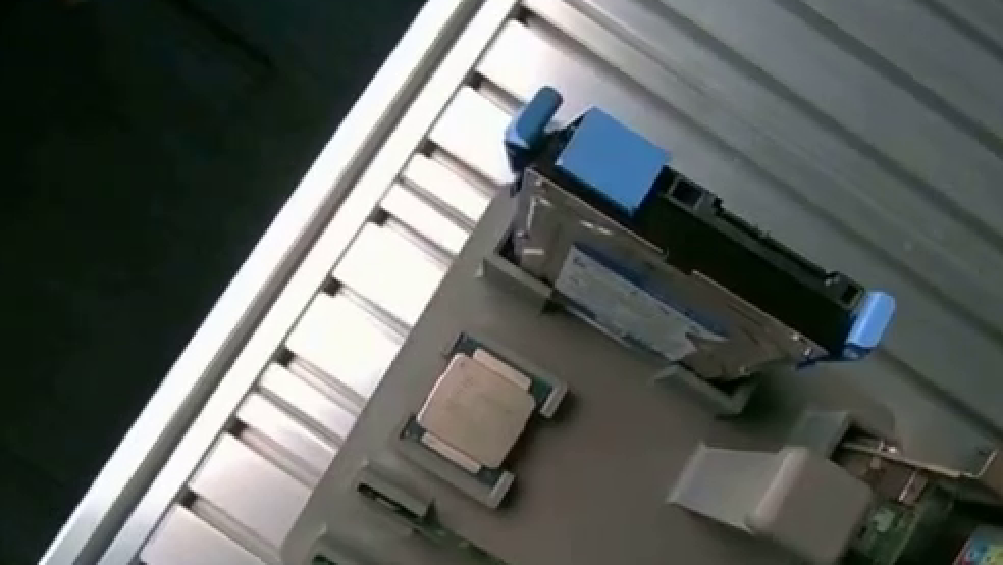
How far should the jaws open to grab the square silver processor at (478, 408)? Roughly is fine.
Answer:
4 cm
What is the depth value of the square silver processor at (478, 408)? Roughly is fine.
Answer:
35 cm
